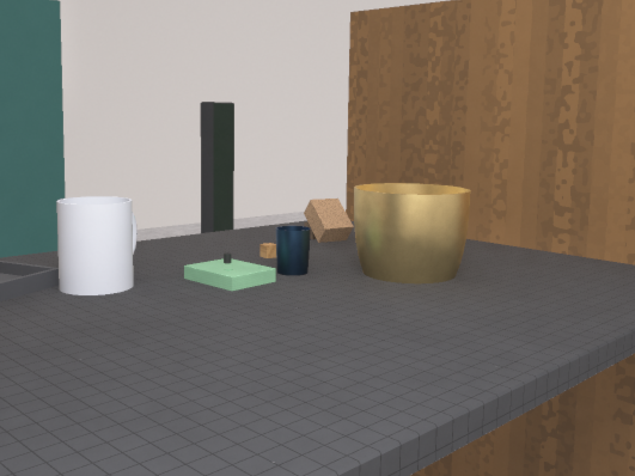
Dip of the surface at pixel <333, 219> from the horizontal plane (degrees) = 40
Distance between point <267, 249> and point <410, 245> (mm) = 268
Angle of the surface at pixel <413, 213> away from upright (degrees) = 1
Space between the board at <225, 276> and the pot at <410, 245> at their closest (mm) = 125
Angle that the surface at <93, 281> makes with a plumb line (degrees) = 0
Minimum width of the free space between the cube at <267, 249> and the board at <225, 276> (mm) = 103
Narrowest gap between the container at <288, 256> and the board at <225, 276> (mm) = 35
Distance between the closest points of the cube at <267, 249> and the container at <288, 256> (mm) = 84
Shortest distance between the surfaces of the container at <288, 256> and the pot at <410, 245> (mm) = 63
